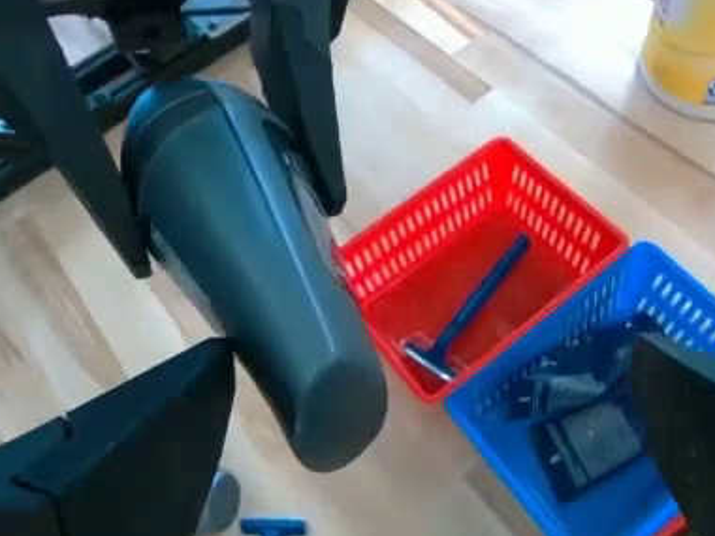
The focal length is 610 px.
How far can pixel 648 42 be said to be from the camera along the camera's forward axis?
0.44 metres

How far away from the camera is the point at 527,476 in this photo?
34.9cm

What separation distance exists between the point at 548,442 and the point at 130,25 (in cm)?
29.8

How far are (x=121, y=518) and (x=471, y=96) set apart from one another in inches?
18.51

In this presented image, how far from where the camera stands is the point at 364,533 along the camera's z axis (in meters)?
0.35

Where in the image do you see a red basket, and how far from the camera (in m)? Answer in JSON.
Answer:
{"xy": [576, 215], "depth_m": 0.369}

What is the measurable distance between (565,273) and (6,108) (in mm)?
333

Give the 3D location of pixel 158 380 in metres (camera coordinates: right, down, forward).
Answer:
(-0.028, 0.016, 0.088)

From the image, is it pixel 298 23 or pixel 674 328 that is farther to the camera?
pixel 674 328

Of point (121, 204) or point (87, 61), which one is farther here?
point (87, 61)

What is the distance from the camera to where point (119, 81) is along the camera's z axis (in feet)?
1.79

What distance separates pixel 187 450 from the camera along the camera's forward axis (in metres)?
0.09

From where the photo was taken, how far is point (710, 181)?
41.9cm

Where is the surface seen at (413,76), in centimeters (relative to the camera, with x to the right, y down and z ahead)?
(4.7, -16.1, 51.4)

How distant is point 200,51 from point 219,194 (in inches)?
19.07

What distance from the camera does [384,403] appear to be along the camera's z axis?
0.348 ft

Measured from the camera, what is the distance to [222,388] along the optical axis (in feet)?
0.34

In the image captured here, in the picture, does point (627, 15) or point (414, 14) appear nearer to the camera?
point (627, 15)
